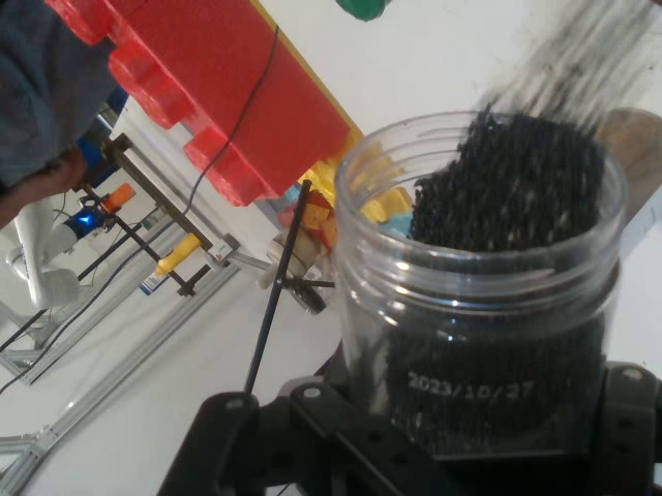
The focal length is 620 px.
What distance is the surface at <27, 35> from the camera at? Approx. 921 millimetres
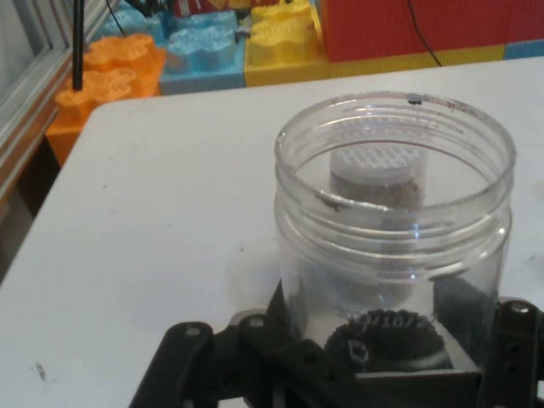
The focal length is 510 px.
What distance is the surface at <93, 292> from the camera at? Approx. 394 millimetres
